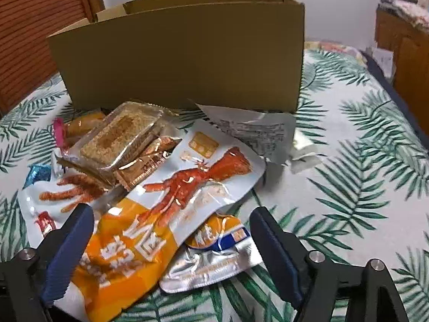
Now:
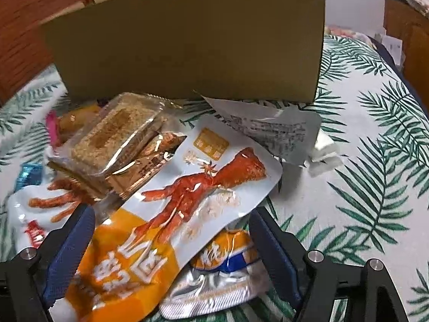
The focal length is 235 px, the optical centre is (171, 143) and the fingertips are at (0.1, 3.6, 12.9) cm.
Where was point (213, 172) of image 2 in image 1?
[205, 168]
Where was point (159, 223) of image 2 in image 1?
[159, 209]
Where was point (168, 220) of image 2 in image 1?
[167, 207]
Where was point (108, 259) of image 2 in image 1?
[114, 241]
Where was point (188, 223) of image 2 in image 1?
[184, 209]
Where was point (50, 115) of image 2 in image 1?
[57, 121]
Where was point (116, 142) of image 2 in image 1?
[121, 143]
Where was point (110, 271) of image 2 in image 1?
[116, 251]
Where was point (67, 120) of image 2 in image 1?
[74, 125]
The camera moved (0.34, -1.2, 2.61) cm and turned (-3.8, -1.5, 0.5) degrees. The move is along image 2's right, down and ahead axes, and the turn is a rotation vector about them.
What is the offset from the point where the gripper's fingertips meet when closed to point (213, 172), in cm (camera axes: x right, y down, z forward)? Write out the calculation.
Match in image 1: (205, 168)
Lens distortion: small
Without the rotation = (205, 168) rotated by (3.8, 1.5, -0.5) degrees = (211, 152)
Shift in y = 152 - 172 = -20 px
Pixels from centre = 152 - 143 = 9 px
Depth = (focal length * move down - pixels from centre * move ahead) / shift = (235 * (-1.2) - 9 * 2.61) / (-20) = (-282 - 23.49) / (-20) = -305.49 / (-20) = 15.3 cm
Right of the camera = (x - centre x) * depth / focal length = (213 - 171) * 15.3 / 235 = 2.7 cm
Down from the camera = (y - centre y) * depth / focal length = (172 - 143) * 15.3 / 235 = 1.9 cm
From the fingertips = (right, down, depth) - fingertips = (2.7, 1.9, 15.3) - (0.1, 3.6, 12.9) = (2.6, -1.7, 2.4) cm
Between the fingers? no
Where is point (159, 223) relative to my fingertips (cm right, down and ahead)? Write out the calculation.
Match in image 1: (159, 209)
Lens distortion: small
Without the rotation = (159, 209) rotated by (3.8, 1.5, -0.5) degrees = (166, 192)
Shift in y = 192 - 223 = -31 px
Pixels from centre = 192 - 143 = 49 px
Depth = (focal length * move down - pixels from centre * move ahead) / shift = (235 * (-1.2) - 49 * 2.61) / (-31) = (-282 - 127.89) / (-31) = -409.89 / (-31) = 13.2 cm
Right of the camera ≈ -0.7 cm
Down from the camera ≈ 4.7 cm
From the fingertips = (right, down, depth) - fingertips = (-0.7, 4.7, 13.2) - (0.1, 3.6, 12.9) = (-0.8, 1.1, 0.3) cm
Between the fingers? maybe
